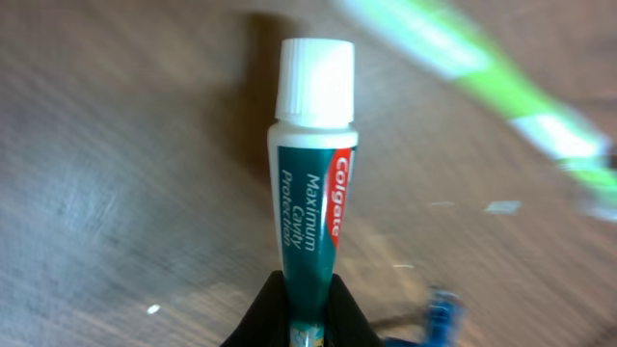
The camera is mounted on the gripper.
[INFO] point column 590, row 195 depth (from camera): 6.2 inches
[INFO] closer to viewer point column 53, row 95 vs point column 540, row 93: point column 53, row 95
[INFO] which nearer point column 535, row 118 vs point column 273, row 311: point column 273, row 311
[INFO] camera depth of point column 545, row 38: 4.5 inches
